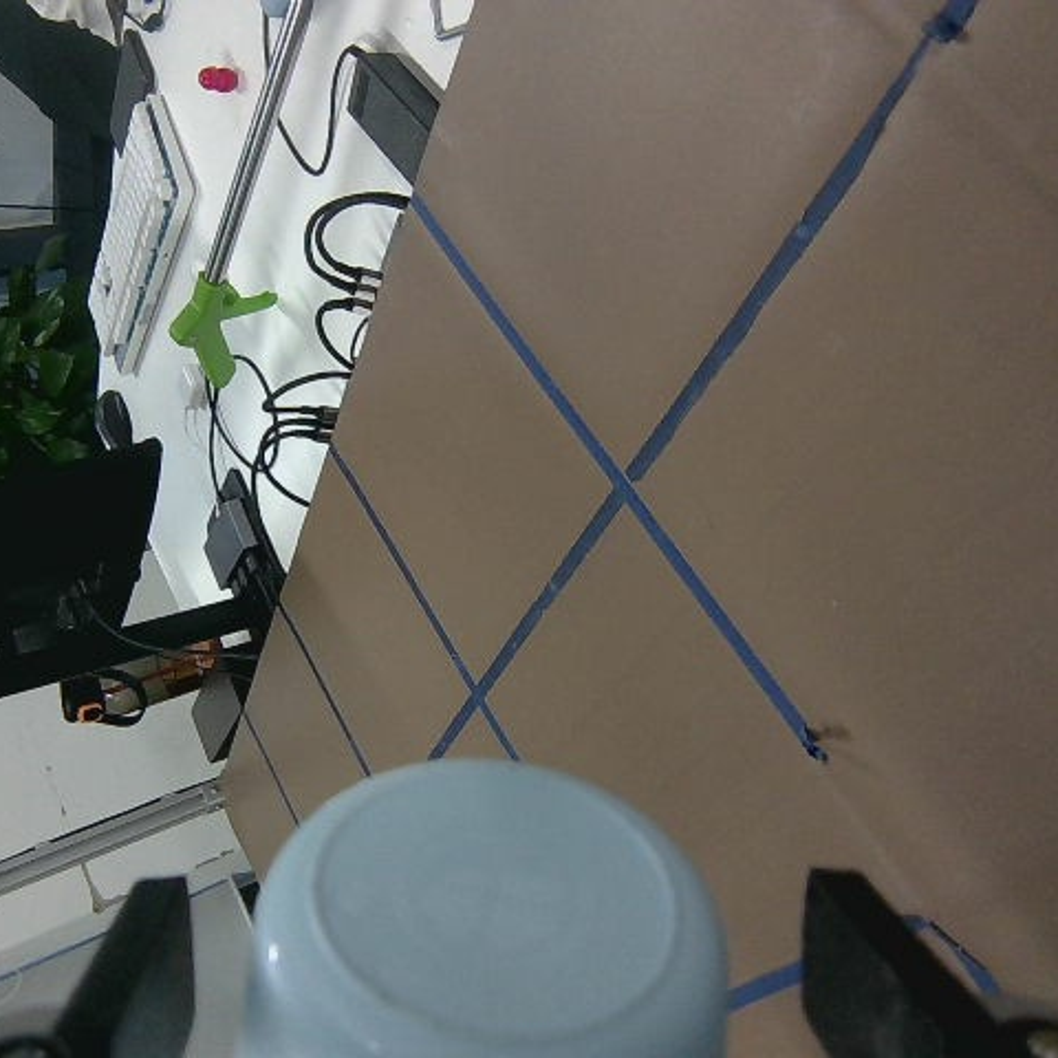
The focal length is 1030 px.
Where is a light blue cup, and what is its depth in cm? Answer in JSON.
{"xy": [466, 909], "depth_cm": 12.0}
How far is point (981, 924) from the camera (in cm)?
42.4
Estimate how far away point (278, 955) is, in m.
0.119
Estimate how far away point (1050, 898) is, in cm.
39.4
